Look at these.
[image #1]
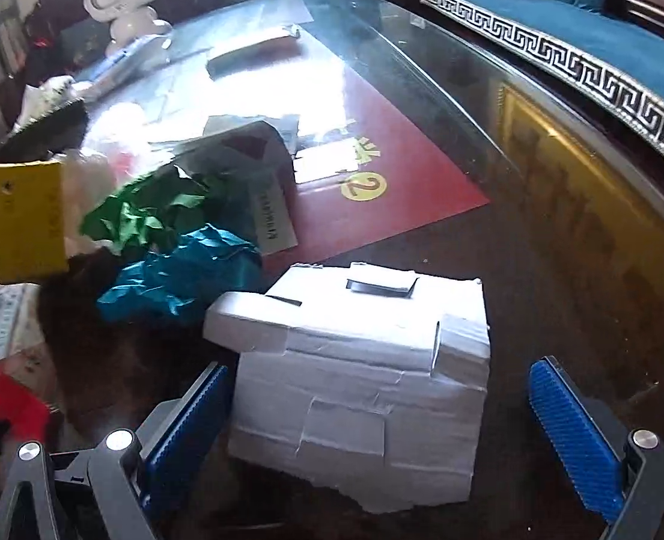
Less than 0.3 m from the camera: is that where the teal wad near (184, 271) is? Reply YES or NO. YES
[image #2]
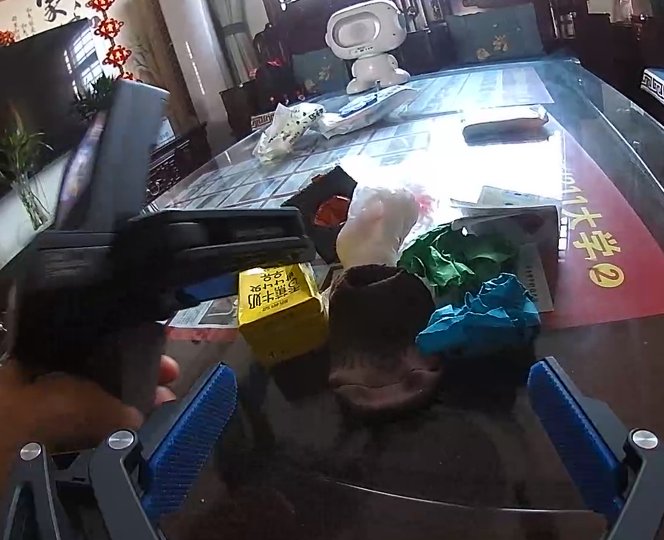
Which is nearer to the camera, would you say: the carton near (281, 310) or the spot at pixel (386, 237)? the carton near (281, 310)
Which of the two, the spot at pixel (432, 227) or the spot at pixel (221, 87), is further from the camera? Farther: the spot at pixel (221, 87)
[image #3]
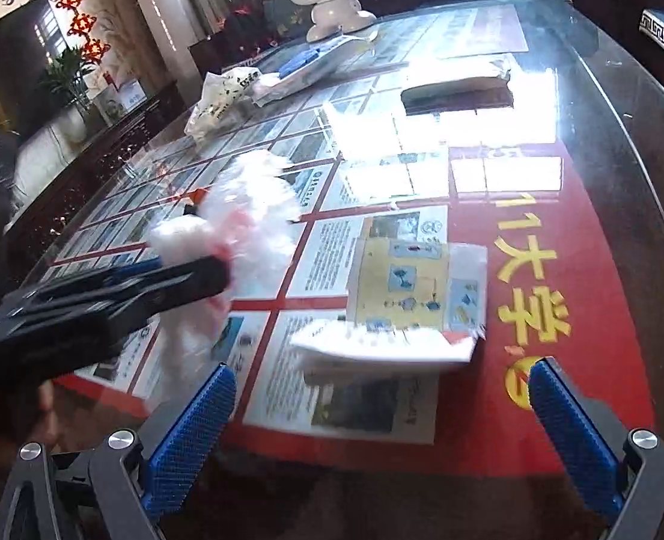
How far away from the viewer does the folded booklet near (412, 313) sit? The folded booklet near (412, 313) sits about 0.179 m away.
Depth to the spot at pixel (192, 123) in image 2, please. Roughly 2.493 m.
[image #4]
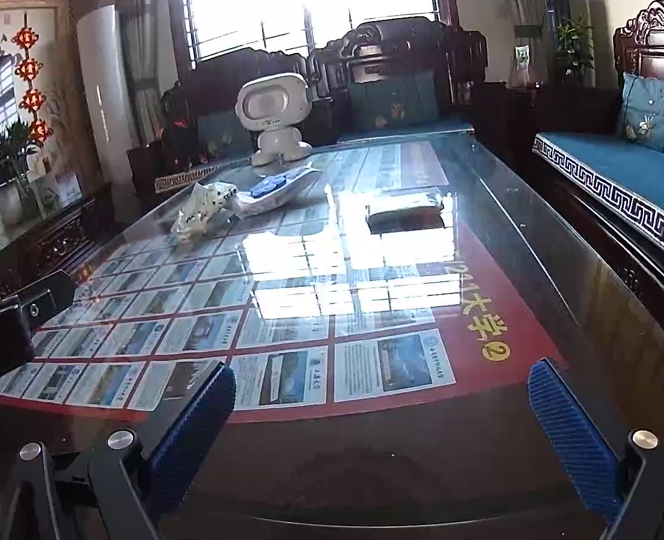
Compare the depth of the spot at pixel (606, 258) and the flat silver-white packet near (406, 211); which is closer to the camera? It's the flat silver-white packet near (406, 211).
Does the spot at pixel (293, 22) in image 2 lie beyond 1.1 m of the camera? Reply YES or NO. YES
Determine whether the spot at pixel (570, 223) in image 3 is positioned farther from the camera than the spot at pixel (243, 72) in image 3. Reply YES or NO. NO
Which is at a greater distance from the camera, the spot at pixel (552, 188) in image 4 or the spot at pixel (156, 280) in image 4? The spot at pixel (552, 188) in image 4 is farther.
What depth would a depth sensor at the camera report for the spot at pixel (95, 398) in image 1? The depth is 0.123 m.
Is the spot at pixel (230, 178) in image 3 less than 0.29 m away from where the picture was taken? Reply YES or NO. YES
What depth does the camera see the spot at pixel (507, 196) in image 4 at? 0.584 m from the camera.
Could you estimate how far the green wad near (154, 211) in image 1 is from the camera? That's 0.157 m.
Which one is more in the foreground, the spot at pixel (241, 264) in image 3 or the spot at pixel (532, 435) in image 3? Closer: the spot at pixel (532, 435) in image 3
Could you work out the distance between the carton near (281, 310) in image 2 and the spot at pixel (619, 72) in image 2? Straight line: 1.712 m.
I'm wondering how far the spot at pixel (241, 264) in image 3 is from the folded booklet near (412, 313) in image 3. It's about 0.086 m.
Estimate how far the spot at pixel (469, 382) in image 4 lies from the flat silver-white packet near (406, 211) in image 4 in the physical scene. It's about 0.346 m.
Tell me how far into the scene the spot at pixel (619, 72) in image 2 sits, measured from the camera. Maybe 1.038 m.
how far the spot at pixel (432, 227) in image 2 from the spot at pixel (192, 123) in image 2 Somewhere around 2.747 m.
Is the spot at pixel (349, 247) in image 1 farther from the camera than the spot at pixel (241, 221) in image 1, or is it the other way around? The spot at pixel (241, 221) in image 1 is deeper.
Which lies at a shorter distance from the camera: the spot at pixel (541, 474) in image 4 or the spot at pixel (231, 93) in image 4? The spot at pixel (541, 474) in image 4 is closest.
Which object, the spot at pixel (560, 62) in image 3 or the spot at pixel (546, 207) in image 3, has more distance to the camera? The spot at pixel (560, 62) in image 3 is the more distant one.
